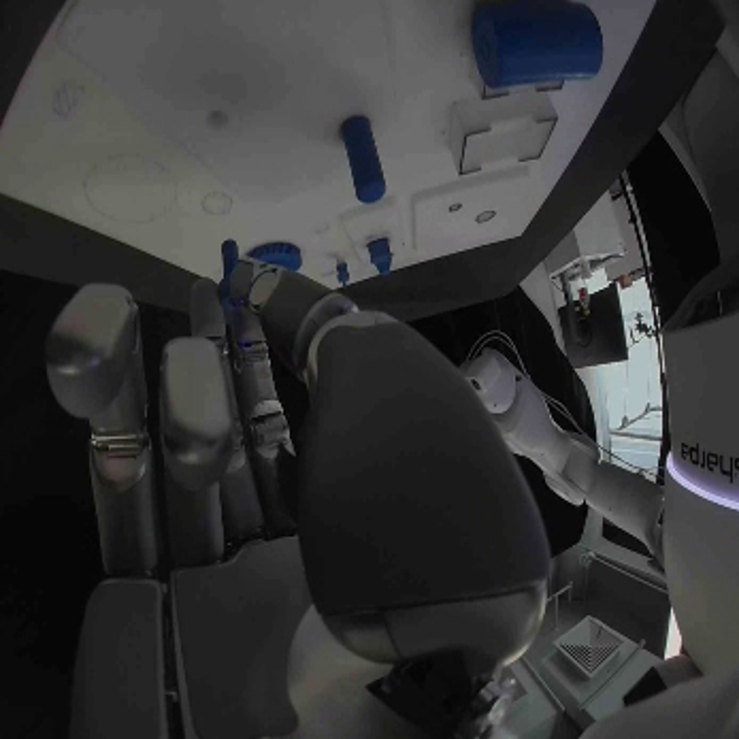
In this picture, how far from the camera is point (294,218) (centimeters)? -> 21.9 cm.
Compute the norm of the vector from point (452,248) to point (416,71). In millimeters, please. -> 261 mm.
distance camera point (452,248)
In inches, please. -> 14.6 in.
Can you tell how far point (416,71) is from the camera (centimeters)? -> 12.3 cm.
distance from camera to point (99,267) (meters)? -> 0.171 m.
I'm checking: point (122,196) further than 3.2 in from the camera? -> Yes.
